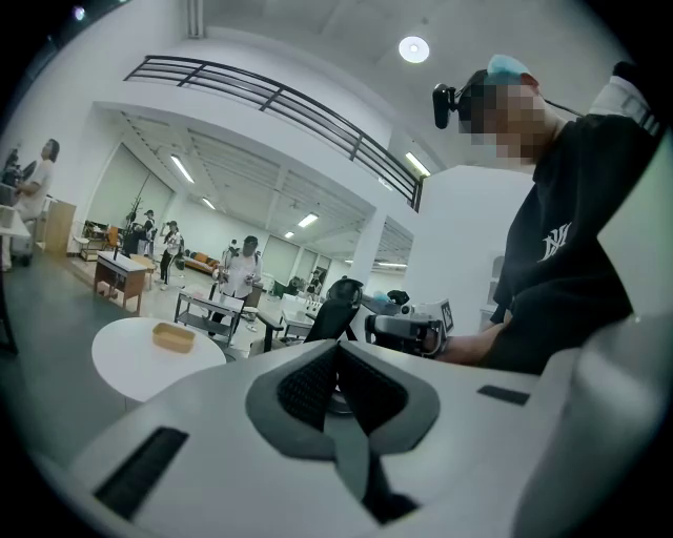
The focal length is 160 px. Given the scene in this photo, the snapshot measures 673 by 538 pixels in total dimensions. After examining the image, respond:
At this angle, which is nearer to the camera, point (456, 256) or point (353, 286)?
point (353, 286)

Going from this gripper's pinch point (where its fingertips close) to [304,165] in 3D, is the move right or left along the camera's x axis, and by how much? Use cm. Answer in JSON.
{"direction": "left", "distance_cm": 39.9}

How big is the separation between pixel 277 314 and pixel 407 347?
178.08 inches

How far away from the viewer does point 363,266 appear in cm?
223.0

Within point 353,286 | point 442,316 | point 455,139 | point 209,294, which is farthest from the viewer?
point 455,139

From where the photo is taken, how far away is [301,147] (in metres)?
1.706

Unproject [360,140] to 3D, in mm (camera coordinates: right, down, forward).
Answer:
(413, -2145, 2264)

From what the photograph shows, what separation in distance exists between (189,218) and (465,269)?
787.3cm

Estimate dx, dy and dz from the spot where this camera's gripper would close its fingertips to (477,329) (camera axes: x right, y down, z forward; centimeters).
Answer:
(168.1, 69.4, 133.9)

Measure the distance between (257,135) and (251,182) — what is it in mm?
1849

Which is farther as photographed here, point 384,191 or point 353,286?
point 384,191

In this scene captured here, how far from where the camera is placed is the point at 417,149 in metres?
4.027

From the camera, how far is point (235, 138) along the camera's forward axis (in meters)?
1.455

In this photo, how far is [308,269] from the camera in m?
5.673

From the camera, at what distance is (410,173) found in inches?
112.00

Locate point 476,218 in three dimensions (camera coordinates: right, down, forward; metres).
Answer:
(2.024, -0.701, 1.792)

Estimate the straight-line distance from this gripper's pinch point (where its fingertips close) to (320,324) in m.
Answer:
0.812

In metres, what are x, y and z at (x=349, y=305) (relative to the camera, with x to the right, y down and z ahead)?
(0.087, 0.240, 0.972)

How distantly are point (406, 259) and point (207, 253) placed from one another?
692.3 centimetres

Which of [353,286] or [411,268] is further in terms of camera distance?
[411,268]

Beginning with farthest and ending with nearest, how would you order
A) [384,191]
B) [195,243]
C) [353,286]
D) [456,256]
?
1. [195,243]
2. [384,191]
3. [456,256]
4. [353,286]

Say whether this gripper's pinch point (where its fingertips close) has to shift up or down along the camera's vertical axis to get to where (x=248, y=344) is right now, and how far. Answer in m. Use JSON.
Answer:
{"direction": "down", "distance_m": 1.169}

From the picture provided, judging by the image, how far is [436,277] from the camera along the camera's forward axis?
2.116 meters

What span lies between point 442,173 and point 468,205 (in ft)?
3.306

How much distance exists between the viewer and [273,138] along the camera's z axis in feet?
5.083

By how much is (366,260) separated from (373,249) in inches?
8.05

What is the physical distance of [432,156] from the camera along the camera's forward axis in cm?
328.5
